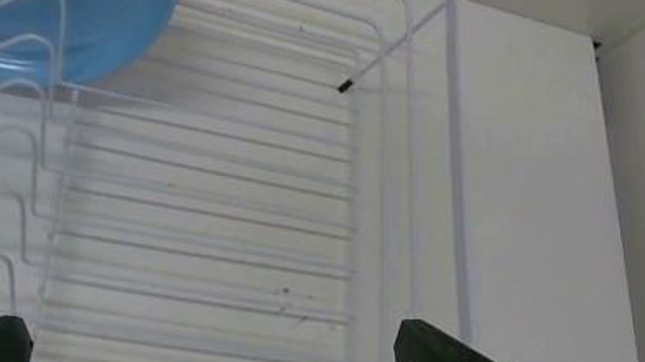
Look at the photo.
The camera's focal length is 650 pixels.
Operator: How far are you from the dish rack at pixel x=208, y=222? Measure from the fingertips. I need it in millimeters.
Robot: 276 mm.
